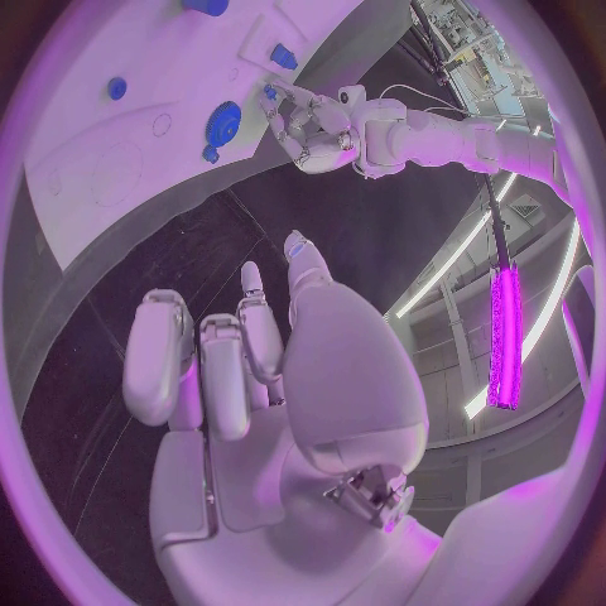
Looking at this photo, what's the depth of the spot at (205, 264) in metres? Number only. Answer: 0.721
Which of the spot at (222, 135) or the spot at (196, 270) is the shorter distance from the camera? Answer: spot at (222, 135)
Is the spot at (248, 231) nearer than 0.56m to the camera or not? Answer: no
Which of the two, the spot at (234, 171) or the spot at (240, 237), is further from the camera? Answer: spot at (240, 237)
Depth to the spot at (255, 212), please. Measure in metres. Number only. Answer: 0.844
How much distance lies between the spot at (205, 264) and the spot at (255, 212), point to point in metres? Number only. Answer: 0.339
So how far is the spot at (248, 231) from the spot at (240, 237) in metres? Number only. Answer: 0.055
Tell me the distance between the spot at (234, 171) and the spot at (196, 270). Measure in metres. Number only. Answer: 0.492
